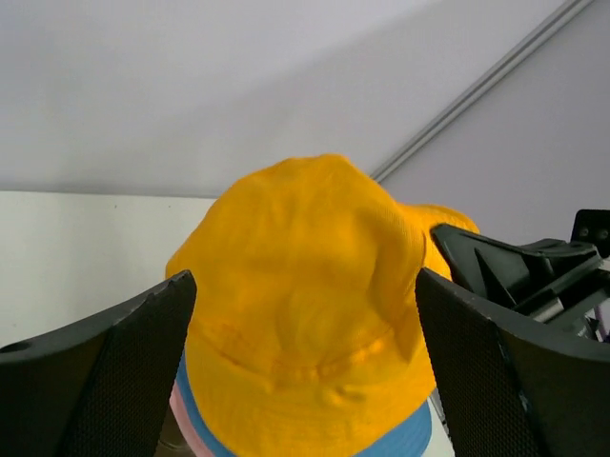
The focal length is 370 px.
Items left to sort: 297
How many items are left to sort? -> 297 items
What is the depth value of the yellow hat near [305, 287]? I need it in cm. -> 21.7 cm
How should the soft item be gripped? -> Gently, by a fold of fabric
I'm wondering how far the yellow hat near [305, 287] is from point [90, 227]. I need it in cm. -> 56.9 cm
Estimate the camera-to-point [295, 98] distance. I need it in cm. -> 66.1 cm
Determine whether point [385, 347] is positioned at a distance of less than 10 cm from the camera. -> no
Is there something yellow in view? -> Yes, there is
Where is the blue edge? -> The blue edge is under the yellow fabric item.
